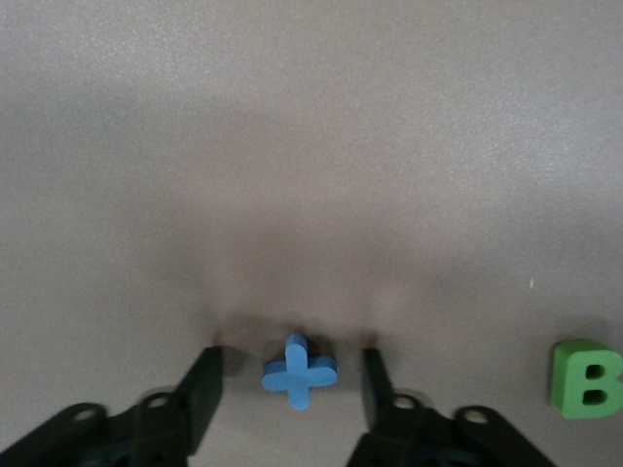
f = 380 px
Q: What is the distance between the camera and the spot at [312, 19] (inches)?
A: 4.9 inches.
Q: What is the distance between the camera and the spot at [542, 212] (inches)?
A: 5.5 inches.
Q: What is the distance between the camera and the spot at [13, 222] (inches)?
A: 5.5 inches.
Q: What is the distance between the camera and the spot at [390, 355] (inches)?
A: 6.1 inches.
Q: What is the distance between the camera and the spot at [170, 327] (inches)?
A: 5.9 inches.
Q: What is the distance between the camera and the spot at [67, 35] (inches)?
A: 4.9 inches.
